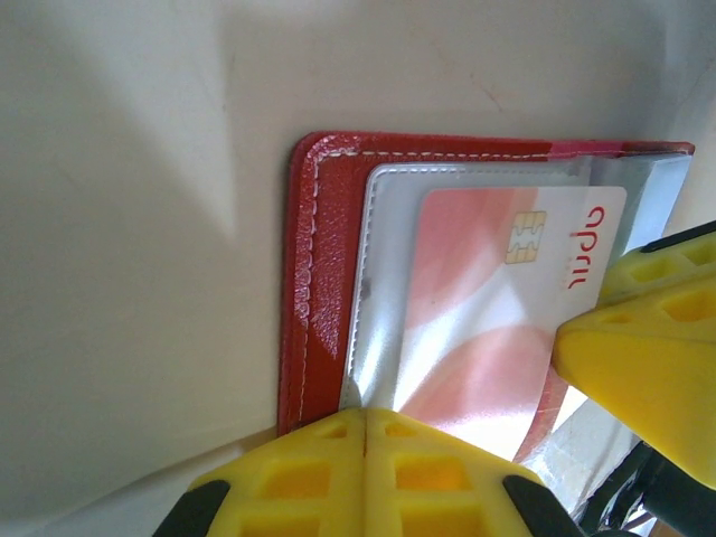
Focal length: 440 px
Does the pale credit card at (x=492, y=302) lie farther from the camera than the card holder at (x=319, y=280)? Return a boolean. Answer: True
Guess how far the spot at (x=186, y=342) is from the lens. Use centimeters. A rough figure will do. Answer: 6
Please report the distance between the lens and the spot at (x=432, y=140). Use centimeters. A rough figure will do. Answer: 7
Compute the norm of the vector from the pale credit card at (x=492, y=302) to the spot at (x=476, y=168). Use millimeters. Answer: 30
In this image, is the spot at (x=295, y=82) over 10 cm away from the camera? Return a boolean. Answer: False
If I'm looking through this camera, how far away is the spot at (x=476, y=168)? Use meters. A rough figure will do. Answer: 0.08
